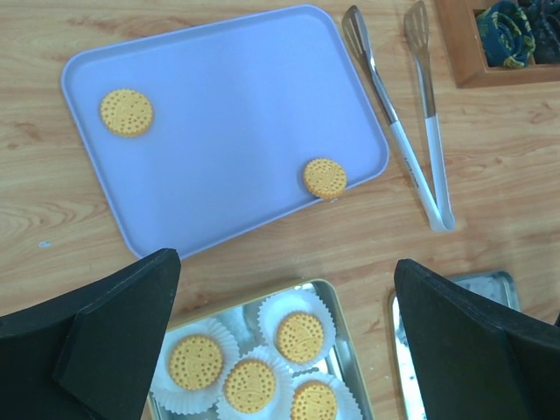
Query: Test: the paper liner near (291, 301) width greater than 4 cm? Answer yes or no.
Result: yes
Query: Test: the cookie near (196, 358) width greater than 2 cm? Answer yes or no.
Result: yes
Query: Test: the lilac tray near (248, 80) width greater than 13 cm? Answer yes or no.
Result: yes
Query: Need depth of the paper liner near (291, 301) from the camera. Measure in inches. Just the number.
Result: 15.0
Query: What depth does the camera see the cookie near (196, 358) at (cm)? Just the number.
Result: 34.6
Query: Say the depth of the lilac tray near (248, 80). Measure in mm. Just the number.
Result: 417
